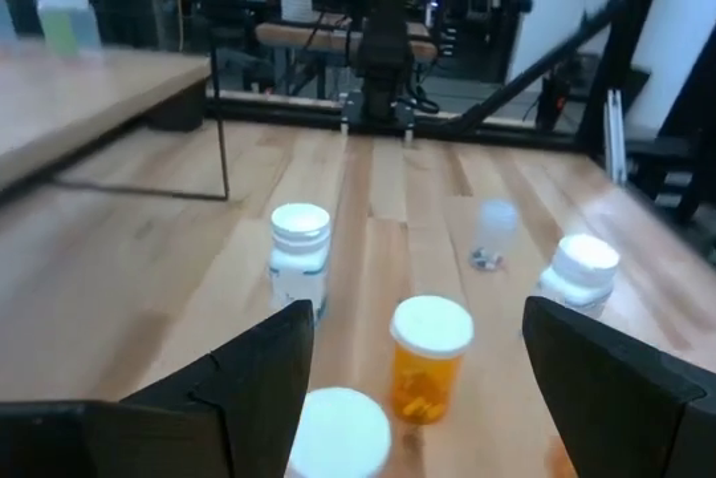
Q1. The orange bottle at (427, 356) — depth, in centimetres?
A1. 22.2cm

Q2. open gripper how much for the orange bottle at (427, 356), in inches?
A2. 1.5in

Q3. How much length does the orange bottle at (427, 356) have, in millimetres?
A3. 76mm

